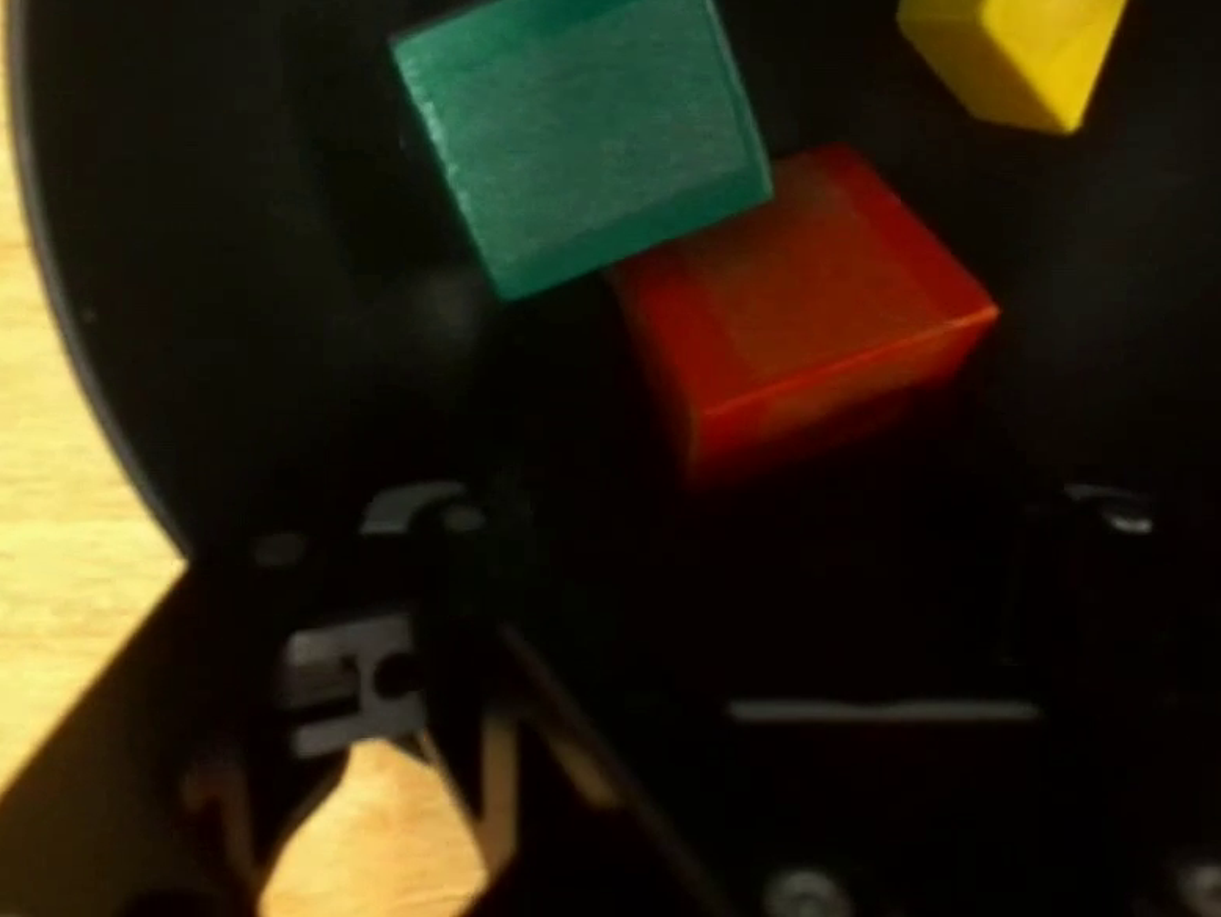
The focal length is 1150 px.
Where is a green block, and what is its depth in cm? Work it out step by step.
Pixel: (576, 90)
Edges: (444, 173), (732, 56)
Size in pixels = √((732 - 444)² + (173 - 56)²) = 311 px
Actual size ≈ 3.6 cm
Depth = focal length × actual size / size in pixels = 1150 × 3.6 / 311 = 13.3 cm
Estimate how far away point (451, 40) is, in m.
0.13
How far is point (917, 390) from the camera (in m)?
0.15
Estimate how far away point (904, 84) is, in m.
0.17
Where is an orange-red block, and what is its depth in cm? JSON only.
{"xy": [807, 310], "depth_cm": 14.6}
